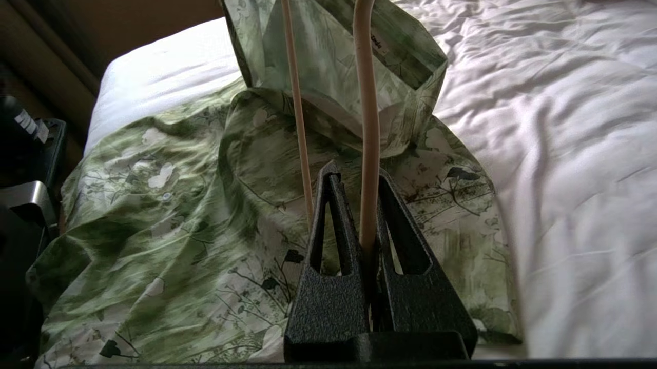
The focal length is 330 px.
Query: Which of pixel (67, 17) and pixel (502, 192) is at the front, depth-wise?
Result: pixel (502, 192)
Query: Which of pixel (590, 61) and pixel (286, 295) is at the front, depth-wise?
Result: pixel (286, 295)
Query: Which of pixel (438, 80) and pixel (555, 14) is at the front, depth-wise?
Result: pixel (438, 80)
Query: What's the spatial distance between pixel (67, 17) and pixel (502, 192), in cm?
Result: roughly 164.5 cm
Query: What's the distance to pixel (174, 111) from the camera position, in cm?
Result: roughly 57.6 cm
